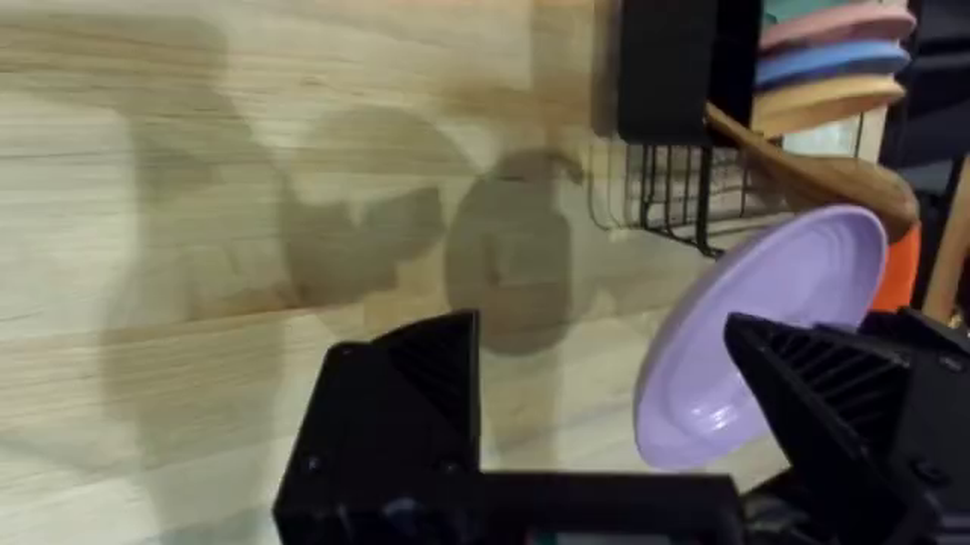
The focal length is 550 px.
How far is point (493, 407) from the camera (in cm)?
50.2
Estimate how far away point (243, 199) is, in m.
0.343
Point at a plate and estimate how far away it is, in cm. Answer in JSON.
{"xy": [799, 277], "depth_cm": 30.1}
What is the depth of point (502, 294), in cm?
48.2
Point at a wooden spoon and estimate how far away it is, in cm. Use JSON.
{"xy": [820, 180], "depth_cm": 38.7}
